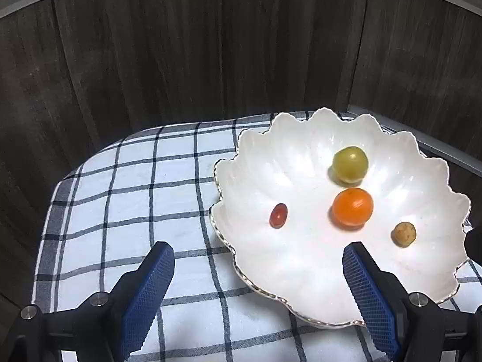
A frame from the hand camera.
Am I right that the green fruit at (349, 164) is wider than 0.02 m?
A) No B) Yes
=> B
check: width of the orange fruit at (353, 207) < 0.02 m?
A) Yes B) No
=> B
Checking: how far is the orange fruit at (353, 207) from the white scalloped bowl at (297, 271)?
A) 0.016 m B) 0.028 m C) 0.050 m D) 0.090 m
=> D
